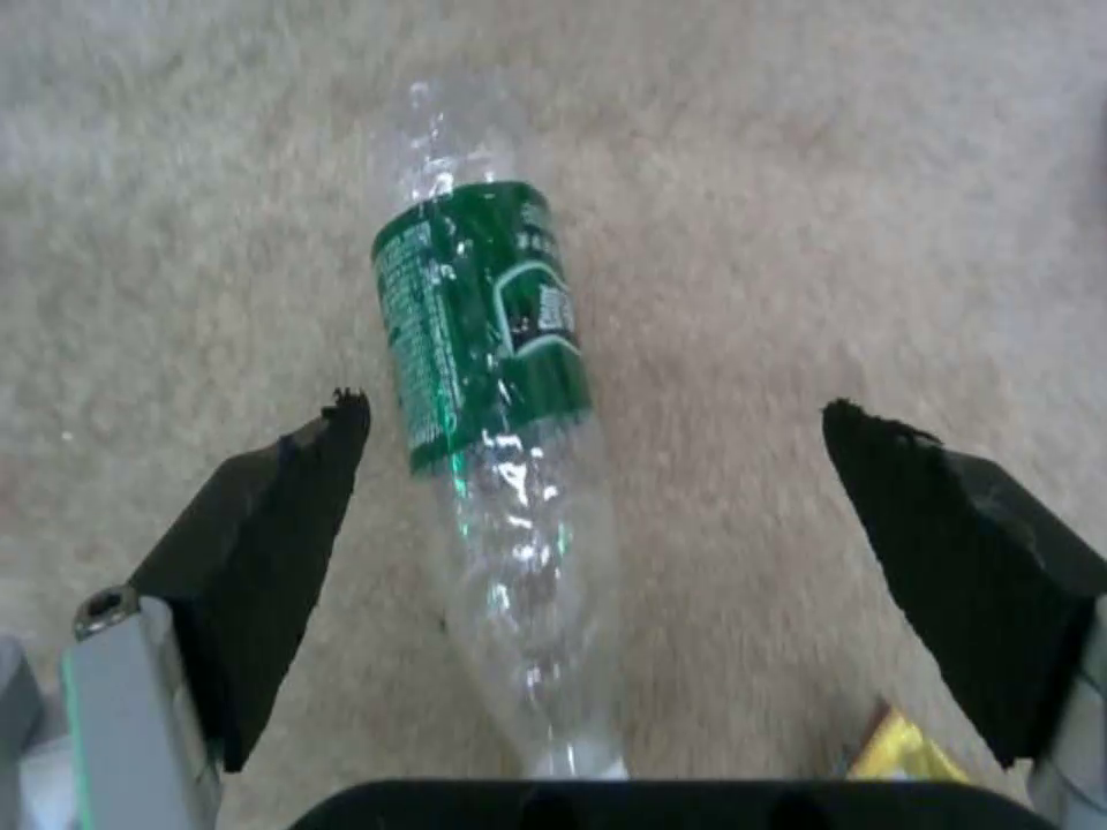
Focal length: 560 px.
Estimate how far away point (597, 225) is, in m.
0.238
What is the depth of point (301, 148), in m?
0.225
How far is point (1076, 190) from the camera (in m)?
0.274
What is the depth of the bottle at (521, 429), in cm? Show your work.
Real size ≈ 6.0 cm
Opposite edges: (408, 450), (595, 416)
Size in the image = √((595 − 408)² + (450 − 416)²) = 190 px
Distance = focal length × real size / size in the image = 560 × 6.0 / 190 = 17.7 cm
